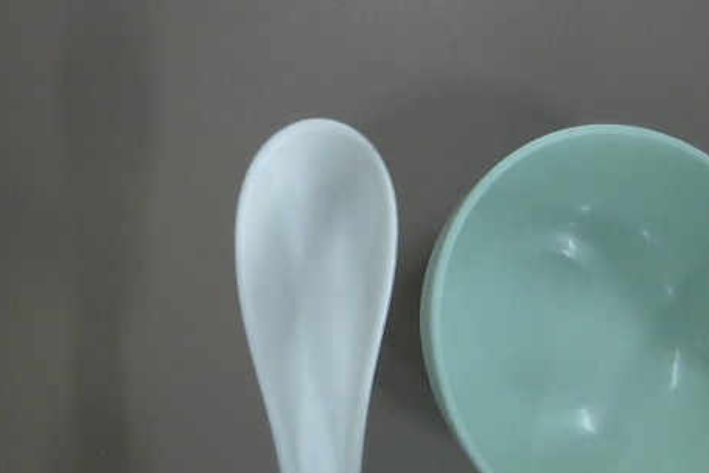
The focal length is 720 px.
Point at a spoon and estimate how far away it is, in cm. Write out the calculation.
Pixel: (317, 221)
Edges: (243, 313), (386, 313)
Span in the image = 386 - 243 = 143 px
True span: about 3.4 cm
Distance = focal length * true span / span in the image = 720 * 3.4 / 143 = 17.1 cm
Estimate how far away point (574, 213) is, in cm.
28.1
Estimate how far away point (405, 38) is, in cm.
30.0
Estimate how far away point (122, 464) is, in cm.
25.3
